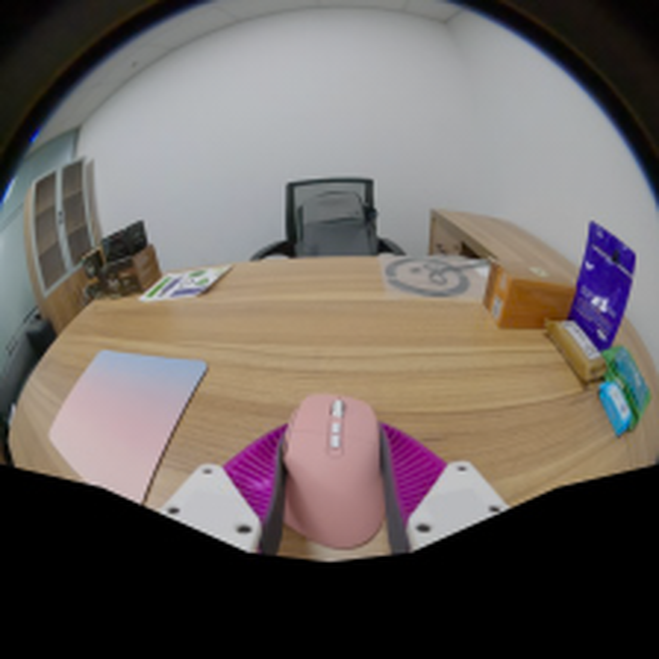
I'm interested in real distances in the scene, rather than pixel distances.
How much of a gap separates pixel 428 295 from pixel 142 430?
0.424m

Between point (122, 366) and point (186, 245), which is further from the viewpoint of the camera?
point (186, 245)

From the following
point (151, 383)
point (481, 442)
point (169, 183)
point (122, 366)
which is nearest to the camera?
point (481, 442)

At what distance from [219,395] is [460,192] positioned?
5.623 feet

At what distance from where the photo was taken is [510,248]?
60.8cm

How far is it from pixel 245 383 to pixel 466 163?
173.5cm

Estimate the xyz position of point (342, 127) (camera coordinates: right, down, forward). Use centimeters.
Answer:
(7.6, -120.1, 118.4)

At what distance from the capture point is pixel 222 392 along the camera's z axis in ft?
0.798

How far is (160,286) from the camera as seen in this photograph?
50.7cm

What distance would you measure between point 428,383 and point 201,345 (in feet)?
0.917

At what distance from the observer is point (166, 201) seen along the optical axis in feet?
4.812

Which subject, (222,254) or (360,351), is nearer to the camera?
(360,351)

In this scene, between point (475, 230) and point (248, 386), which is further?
point (475, 230)

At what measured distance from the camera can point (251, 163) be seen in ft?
4.391

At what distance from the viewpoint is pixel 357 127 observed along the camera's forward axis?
1177mm

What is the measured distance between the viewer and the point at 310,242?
103.4 cm

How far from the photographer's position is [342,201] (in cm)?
102.3

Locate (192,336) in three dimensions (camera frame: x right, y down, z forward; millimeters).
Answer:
(-196, 11, 331)

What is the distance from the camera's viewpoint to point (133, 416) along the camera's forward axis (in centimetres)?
20.7

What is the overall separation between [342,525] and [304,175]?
1.656 metres

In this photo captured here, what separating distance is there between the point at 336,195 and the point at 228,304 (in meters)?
0.851

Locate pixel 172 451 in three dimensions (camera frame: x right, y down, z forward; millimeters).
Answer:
(-144, 112, 181)

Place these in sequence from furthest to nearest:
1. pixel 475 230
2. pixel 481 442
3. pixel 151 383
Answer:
1. pixel 475 230
2. pixel 151 383
3. pixel 481 442
